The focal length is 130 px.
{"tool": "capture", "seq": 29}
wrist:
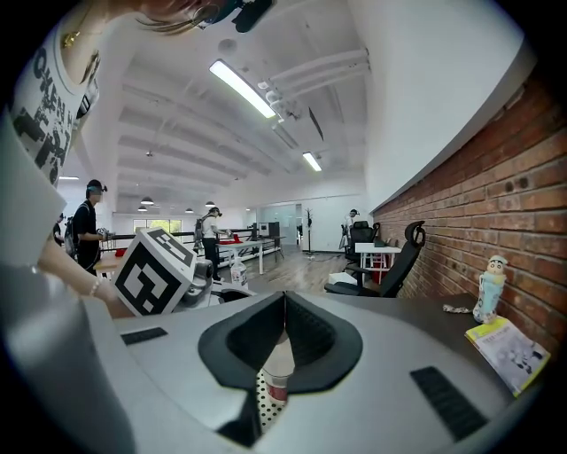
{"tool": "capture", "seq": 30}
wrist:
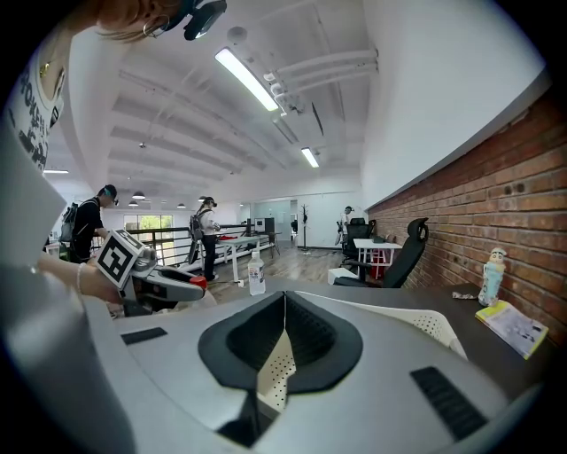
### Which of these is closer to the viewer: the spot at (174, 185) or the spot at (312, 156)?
spot at (312, 156)

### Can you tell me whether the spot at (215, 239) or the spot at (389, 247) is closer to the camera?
spot at (389, 247)

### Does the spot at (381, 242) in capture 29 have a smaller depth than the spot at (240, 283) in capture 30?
yes

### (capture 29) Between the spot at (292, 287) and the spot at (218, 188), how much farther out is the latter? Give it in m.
3.53

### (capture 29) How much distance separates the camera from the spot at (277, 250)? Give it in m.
5.33

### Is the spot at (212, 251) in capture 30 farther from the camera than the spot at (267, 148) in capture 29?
no

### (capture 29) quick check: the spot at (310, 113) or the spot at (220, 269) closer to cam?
spot at (310, 113)

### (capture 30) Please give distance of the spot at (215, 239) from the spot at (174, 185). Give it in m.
5.03

